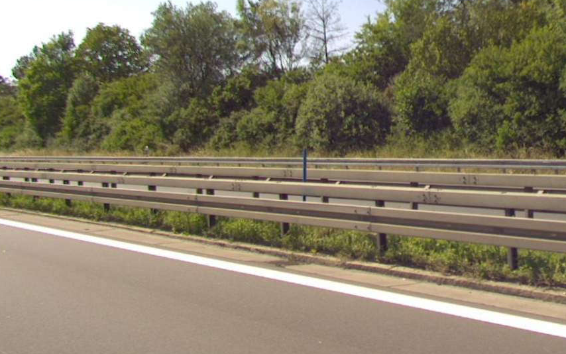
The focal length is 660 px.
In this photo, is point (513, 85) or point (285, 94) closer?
point (513, 85)

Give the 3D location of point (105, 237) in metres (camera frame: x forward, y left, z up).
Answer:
(12.66, 3.09, -1.04)

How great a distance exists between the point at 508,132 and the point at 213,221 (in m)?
18.7

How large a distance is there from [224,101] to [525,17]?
21.3 m

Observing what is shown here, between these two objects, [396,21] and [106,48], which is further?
[106,48]

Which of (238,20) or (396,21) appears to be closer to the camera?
(396,21)

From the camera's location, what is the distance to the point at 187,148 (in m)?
49.8

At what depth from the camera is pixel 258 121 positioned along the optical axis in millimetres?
41709

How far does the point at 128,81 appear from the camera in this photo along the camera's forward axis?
2460 inches

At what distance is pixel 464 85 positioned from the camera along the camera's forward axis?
3041cm

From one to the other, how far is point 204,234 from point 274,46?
123 feet

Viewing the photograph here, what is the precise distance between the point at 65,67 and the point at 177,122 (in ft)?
86.7

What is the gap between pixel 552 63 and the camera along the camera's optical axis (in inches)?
1005

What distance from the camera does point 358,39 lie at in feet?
133

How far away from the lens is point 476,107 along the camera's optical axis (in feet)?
93.4

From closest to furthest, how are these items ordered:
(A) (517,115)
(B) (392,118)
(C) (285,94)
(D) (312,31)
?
(A) (517,115) < (B) (392,118) < (C) (285,94) < (D) (312,31)

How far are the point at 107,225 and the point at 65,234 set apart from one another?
3.48ft

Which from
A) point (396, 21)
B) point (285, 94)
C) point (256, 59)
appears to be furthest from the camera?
point (256, 59)

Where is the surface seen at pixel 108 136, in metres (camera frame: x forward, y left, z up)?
(59.68, 14.44, 3.42)

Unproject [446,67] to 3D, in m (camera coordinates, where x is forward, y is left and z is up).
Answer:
(32.92, -8.36, 5.45)

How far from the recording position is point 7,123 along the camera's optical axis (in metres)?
83.1

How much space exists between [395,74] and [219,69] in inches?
637

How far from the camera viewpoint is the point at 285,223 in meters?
9.46
